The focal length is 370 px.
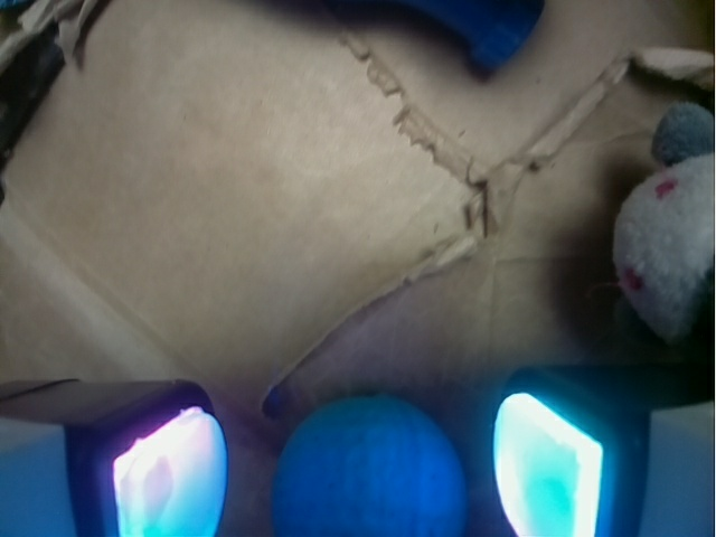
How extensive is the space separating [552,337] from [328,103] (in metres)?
0.081

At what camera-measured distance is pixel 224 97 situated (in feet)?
0.291

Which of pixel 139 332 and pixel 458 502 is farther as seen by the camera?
pixel 139 332

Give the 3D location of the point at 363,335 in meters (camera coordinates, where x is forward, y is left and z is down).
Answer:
(0.096, -0.006, 0.016)

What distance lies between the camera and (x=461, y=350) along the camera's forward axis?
9.5 centimetres

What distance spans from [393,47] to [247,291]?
0.069m

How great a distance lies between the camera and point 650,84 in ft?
0.267

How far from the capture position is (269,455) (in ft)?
0.338

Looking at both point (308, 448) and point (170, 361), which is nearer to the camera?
point (308, 448)

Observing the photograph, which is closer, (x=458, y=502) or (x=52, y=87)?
(x=458, y=502)

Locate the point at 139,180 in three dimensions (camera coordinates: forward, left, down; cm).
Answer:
(9.3, 5.2, -2.4)

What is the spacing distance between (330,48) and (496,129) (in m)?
0.044

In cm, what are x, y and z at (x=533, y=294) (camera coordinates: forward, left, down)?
(9.1, -4.8, 0.5)

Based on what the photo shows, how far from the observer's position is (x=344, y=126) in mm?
88

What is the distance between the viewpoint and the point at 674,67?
67 mm

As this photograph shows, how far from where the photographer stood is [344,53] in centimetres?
8.5

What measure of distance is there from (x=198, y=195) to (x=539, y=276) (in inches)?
3.47

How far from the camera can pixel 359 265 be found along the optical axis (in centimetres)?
9.3

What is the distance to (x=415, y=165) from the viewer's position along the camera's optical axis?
0.088 m

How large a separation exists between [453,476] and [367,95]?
86 mm
